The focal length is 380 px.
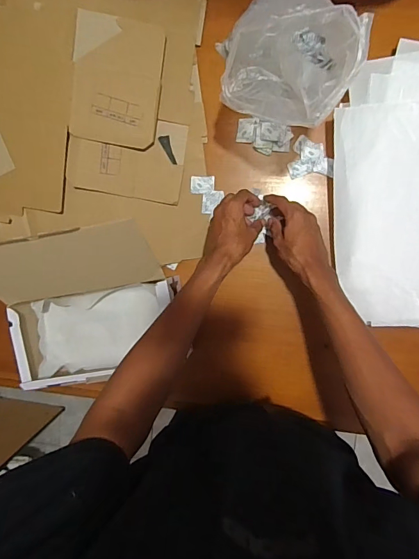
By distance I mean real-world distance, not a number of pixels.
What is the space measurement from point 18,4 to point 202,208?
1.360 feet

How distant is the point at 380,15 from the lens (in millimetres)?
586

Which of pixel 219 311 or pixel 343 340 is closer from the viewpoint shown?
pixel 343 340

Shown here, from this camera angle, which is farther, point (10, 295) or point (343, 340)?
point (10, 295)

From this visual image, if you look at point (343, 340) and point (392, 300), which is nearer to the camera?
point (343, 340)

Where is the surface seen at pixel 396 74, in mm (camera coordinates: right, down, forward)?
(290, -317, 582)

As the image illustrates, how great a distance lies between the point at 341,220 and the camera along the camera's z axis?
2.015 feet

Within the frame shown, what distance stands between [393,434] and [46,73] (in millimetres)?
688

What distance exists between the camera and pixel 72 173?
0.613m

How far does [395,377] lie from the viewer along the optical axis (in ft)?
1.419

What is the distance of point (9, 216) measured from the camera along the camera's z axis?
25.02 inches

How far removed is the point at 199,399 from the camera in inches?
26.61

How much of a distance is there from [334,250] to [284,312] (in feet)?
0.448

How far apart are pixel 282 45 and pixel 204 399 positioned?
56.8cm

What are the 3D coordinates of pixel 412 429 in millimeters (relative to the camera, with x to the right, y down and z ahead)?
(217, 160, 403)

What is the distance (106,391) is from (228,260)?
0.766 feet

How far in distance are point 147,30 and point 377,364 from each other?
591mm

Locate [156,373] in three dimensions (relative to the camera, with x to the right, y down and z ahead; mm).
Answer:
(-60, 106, 426)

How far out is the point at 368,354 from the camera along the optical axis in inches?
17.72

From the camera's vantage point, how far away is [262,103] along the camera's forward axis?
456 millimetres

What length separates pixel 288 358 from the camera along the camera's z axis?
26.75 inches
